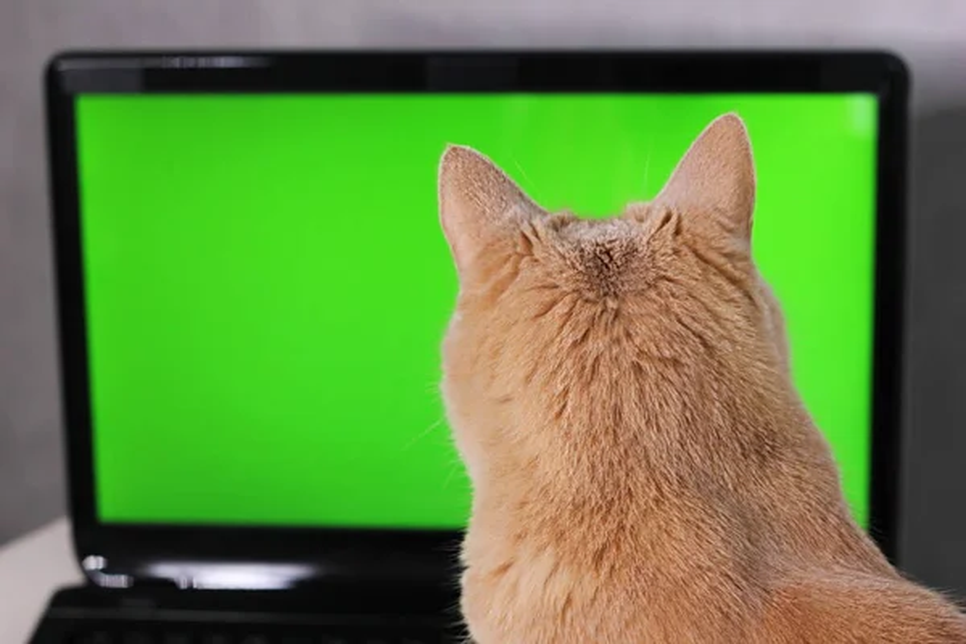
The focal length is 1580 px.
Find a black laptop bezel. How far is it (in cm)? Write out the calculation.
Pixel: (440, 78)
Endpoints: (60, 329), (904, 148)
Size in pixels = √((904 − 60)² + (329 − 148)²) = 863 px
Physical size ≈ 40.4 cm
Depth = focal length × physical size ÷ size in pixels = 1580 × 40.4 ÷ 863 = 74.0 cm
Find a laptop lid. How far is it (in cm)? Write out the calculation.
Pixel: (356, 284)
Endpoints: (66, 348), (897, 181)
Size in pixels = √((897 − 66)² + (348 − 181)²) = 848 px
Physical size ≈ 41.1 cm
Depth = focal length × physical size ÷ size in pixels = 1580 × 41.1 ÷ 848 = 76.6 cm
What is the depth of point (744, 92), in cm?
72.6
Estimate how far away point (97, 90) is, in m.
0.748
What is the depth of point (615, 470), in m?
0.510
